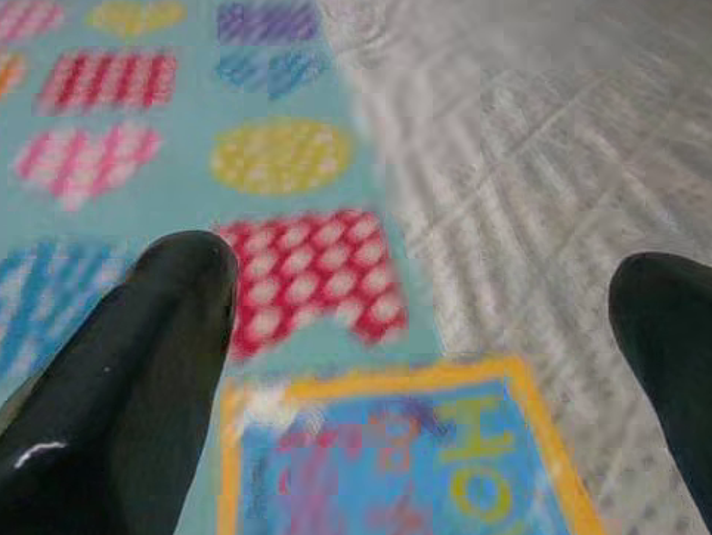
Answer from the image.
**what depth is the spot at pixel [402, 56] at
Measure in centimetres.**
It's roughly 73.7 cm from the lens.

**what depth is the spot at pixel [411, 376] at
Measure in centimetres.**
It's roughly 36.7 cm from the lens.

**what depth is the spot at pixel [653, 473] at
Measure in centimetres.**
It's roughly 33.0 cm from the lens.

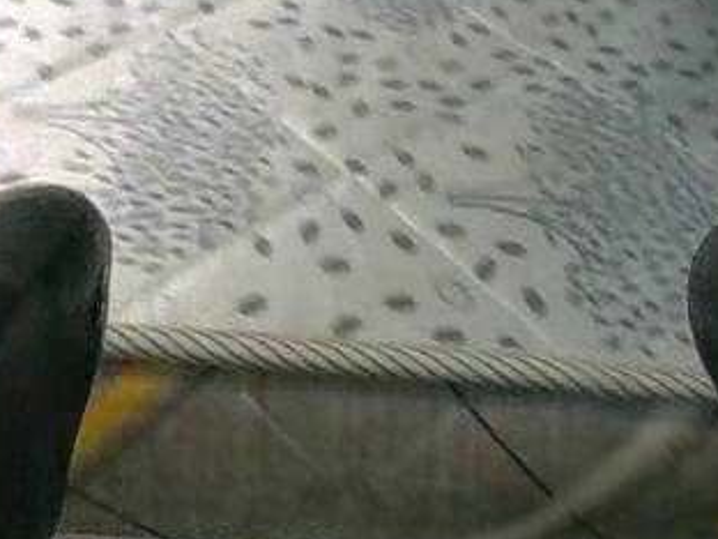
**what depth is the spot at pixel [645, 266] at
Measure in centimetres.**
It's roughly 28.9 cm from the lens.

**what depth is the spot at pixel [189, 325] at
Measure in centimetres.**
It's roughly 26.5 cm from the lens.

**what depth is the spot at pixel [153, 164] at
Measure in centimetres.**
It's roughly 30.4 cm from the lens.

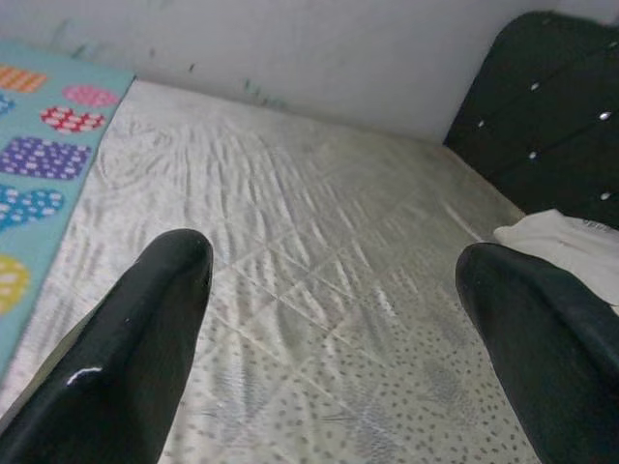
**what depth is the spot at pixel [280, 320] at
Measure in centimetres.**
It's roughly 57.4 cm from the lens.

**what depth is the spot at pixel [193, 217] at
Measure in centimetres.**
It's roughly 70.7 cm from the lens.

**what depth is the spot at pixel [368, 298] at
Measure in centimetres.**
It's roughly 67.5 cm from the lens.

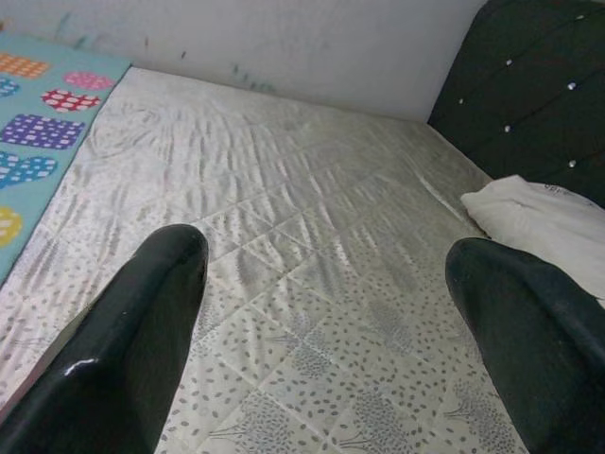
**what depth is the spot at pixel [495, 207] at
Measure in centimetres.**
It's roughly 93.5 cm from the lens.

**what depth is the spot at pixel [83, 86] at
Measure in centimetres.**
It's roughly 101.4 cm from the lens.

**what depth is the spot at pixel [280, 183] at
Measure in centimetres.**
It's roughly 88.9 cm from the lens.

